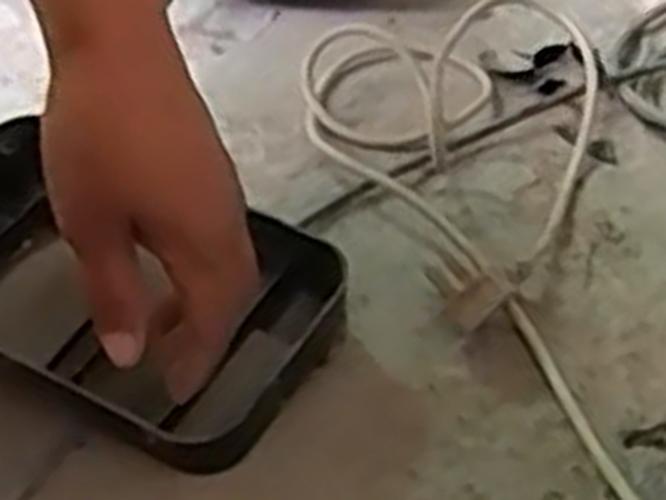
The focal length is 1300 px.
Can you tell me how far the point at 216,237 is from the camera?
0.497 m

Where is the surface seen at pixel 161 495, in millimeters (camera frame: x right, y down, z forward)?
(-77, 110, 585)

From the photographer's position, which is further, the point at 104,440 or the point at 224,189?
the point at 104,440

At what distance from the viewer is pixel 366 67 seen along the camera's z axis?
2.695ft

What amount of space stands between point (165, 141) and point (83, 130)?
0.097ft

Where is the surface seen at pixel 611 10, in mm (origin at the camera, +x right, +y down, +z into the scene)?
(192, -165, 887)

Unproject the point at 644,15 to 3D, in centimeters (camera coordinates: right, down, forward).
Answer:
(21.2, -15.9, 87.5)

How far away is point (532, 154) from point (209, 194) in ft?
1.053

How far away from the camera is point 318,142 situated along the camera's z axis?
766 millimetres

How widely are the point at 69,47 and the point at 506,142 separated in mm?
373

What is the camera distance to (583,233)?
0.703 meters

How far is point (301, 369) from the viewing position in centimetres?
62.0

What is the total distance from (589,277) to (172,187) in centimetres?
27.9

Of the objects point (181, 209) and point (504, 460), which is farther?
point (504, 460)

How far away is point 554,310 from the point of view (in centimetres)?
66.3

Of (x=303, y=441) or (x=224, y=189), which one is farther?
(x=303, y=441)

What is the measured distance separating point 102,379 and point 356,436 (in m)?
0.120

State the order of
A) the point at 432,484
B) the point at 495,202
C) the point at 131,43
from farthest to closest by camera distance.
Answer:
the point at 495,202, the point at 432,484, the point at 131,43

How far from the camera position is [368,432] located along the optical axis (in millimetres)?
611

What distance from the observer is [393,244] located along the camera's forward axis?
0.721 metres

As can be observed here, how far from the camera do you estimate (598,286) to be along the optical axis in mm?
673

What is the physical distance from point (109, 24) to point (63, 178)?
0.057m

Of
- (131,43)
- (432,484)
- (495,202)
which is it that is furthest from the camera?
(495,202)
